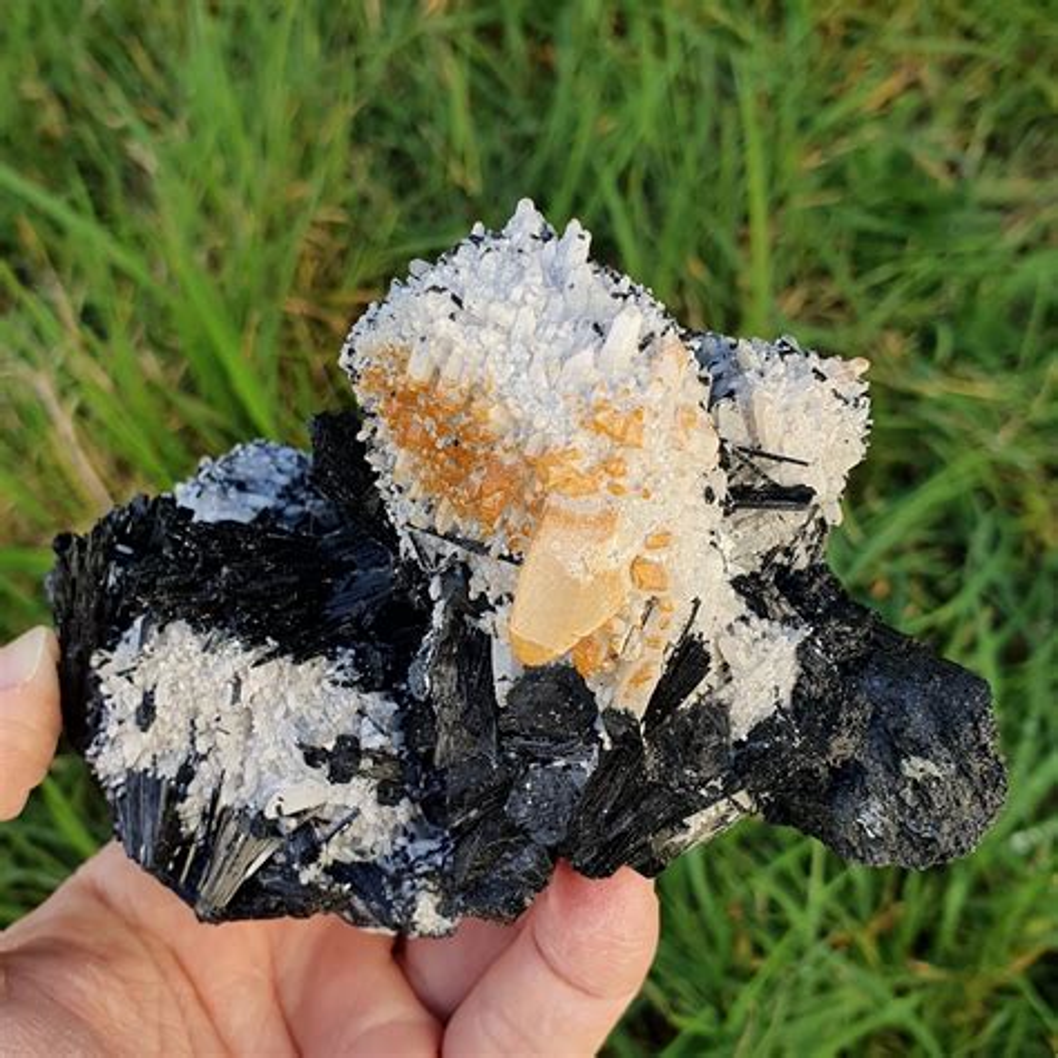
Q1. Width of the mineral specimen greater than 9.3 cm?
A1. Yes.

Q2. From where this photo was taken, how far away is the mineral specimen? Give it in centimeters. Round it. Number only.
A2. 27

